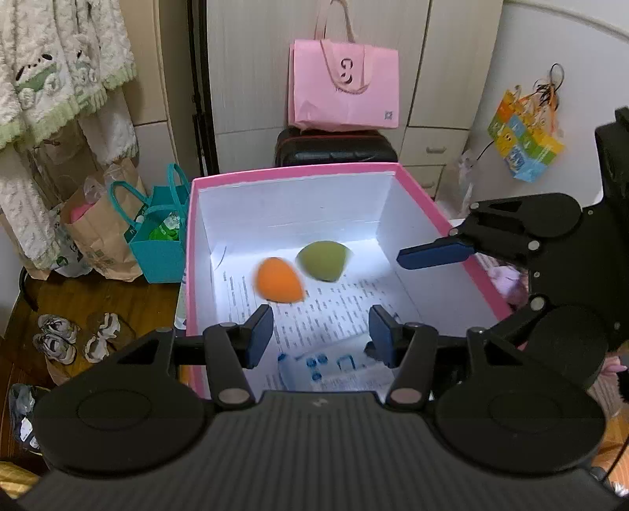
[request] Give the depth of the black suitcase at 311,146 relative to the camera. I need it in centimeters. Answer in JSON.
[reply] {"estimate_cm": 79.0}
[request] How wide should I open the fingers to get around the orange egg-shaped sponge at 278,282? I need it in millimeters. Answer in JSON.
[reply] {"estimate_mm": 45}
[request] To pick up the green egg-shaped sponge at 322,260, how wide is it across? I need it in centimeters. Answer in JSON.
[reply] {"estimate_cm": 5.1}
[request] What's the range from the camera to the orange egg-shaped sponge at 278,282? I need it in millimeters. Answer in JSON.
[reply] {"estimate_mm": 292}
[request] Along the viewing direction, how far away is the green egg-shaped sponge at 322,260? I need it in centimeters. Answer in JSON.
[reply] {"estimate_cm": 31.7}
